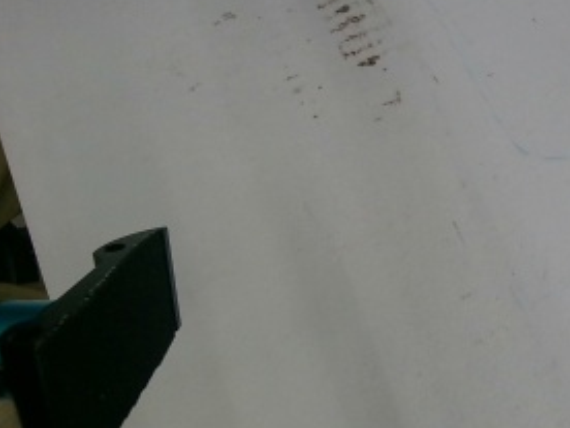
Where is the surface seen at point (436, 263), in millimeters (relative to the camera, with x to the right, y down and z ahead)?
(94, 30, 267)

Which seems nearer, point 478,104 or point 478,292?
point 478,292

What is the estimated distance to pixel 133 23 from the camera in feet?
1.049

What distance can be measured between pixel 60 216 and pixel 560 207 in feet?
1.027

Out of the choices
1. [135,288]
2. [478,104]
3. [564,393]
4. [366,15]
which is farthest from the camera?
[366,15]

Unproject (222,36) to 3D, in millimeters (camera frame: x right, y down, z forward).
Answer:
(-42, -122, 315)

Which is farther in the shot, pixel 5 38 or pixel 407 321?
pixel 5 38

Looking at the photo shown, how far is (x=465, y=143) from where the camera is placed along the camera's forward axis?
286mm

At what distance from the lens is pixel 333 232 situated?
0.905ft

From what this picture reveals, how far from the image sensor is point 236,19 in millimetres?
318

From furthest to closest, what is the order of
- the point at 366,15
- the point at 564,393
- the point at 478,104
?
the point at 366,15, the point at 478,104, the point at 564,393

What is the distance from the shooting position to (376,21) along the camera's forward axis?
31.3 centimetres

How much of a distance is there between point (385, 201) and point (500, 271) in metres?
0.084

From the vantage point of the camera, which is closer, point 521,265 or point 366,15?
point 521,265

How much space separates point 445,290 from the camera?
0.263 meters

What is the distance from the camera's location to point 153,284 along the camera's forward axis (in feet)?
0.304

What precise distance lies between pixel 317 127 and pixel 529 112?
14.7cm

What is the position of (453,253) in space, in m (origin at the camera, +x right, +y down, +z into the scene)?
(0.105, 0.024, 0.269)

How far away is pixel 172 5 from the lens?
0.323 metres

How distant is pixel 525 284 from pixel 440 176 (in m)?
0.085

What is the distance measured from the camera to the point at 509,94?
29.4 centimetres

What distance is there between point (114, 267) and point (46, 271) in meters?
0.228

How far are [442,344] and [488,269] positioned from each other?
0.178 feet
